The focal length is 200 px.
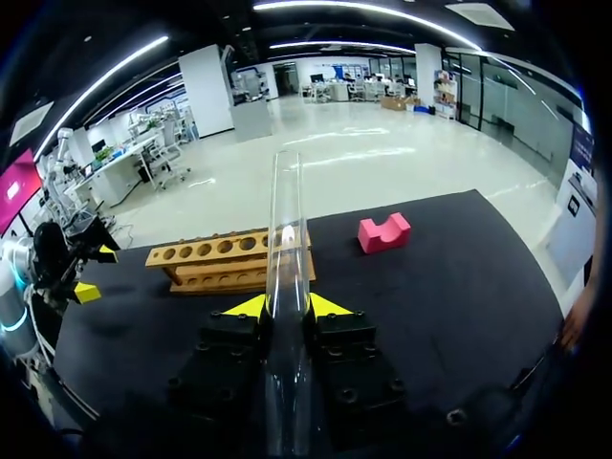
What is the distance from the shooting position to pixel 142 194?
2604mm

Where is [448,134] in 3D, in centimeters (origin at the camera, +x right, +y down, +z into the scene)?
(333.4, -190.2, 307.3)

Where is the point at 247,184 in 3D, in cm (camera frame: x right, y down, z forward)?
(-53.0, -44.2, 224.3)

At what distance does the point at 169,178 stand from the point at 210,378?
10.734 feet

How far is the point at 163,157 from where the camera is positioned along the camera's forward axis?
253.0cm

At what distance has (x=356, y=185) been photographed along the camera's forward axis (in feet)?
6.45

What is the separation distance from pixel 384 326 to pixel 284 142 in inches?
129.37

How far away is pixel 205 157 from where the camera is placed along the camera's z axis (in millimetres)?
3251

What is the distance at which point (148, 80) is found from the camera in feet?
11.63

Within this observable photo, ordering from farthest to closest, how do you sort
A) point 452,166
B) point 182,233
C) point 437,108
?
point 437,108, point 452,166, point 182,233

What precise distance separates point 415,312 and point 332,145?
293.2cm

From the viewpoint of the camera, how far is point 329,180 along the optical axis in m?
2.09

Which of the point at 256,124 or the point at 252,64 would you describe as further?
the point at 252,64

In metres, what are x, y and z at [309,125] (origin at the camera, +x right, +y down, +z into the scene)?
(0.313, -1.941, 3.712)

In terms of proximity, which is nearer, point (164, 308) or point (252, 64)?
point (164, 308)

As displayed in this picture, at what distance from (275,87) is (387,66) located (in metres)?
3.97

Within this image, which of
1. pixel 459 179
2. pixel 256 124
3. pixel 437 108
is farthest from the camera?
pixel 437 108

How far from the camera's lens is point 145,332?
225 millimetres

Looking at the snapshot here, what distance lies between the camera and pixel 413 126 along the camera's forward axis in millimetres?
3399

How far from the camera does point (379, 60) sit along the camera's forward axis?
4.80 meters

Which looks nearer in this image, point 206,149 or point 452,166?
point 452,166

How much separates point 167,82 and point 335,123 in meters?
5.04

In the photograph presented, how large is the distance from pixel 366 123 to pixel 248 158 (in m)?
2.49
